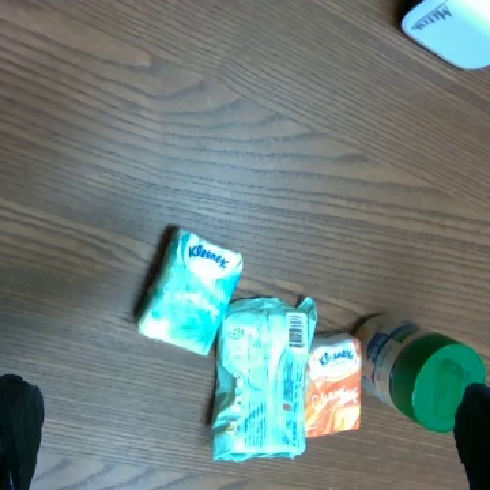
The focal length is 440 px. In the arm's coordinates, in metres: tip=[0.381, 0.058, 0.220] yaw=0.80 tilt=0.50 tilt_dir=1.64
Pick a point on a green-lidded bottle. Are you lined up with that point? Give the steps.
Green-lidded bottle: pixel (422, 368)
Spot straight below the gripper: (130, 263)
Gap right in the picture: about 0.184 m
Gap up in the picture: about -0.068 m
Picture right, in the arm's axes = (cos(yaw), sin(yaw)) = (cos(0.80), sin(0.80)) = (0.697, 0.717)
Picture up, in the arm's axes = (-sin(yaw), cos(yaw)) = (-0.717, 0.697)
Move = gap right * picture right + gap up * picture up = 0.184 * (0.697, 0.717) + (-0.068) * (-0.717, 0.697) = (0.177, 0.085) m
Goal = tip + move = (0.381, 0.058) + (0.177, 0.085) = (0.558, 0.143) m
Distance to move = sqrt(0.177^2 + 0.085^2) = 0.196 m
Lined up (within 0.02 m)? 0.196 >= 0.02, so no
